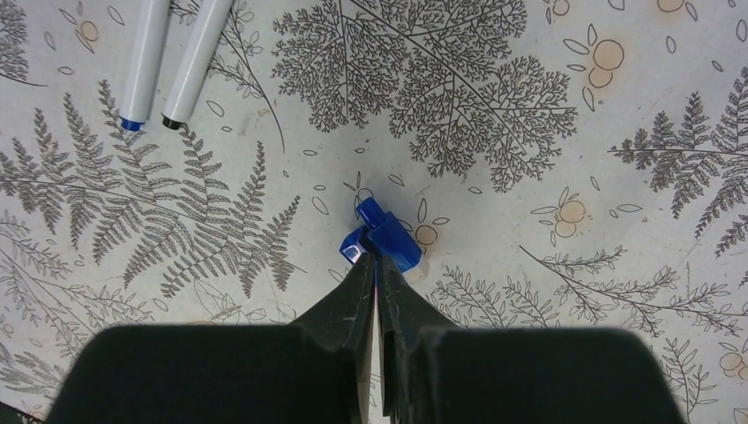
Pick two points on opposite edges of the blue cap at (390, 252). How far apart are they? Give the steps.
True size ≈ 2.8 cm
Opposite edges: (359, 228), (410, 268)
Size in the image = √((410 - 359)² + (268 - 228)²) = 65 px
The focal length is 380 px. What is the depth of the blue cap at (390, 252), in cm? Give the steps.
Distance = focal length · true size / size in the image = 380 · 2.8 / 65 = 16.4 cm
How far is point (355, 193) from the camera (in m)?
0.17
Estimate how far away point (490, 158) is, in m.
0.15
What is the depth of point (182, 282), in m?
0.19
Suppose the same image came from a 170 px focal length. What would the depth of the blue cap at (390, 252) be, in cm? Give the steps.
Distance = focal length · true size / size in the image = 170 · 2.8 / 65 = 7.3 cm
